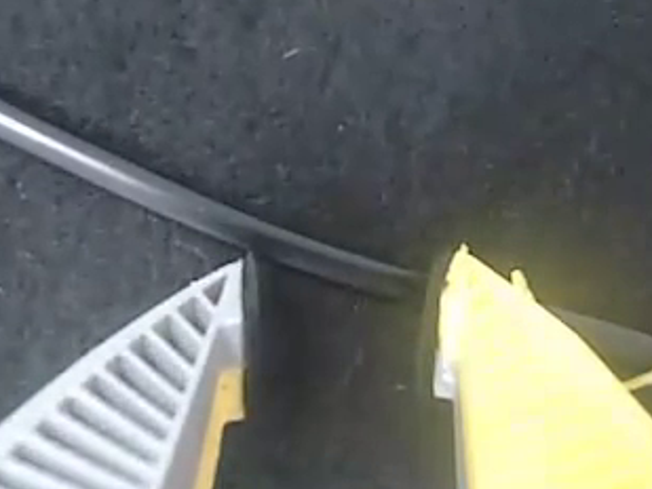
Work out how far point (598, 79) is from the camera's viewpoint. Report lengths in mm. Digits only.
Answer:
126
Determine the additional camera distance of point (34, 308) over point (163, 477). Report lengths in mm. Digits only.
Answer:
34
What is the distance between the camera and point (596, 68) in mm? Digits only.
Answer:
125
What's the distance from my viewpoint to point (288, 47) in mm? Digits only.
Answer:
122
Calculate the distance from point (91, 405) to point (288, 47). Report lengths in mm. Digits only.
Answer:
51
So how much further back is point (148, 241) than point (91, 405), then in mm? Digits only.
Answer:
26
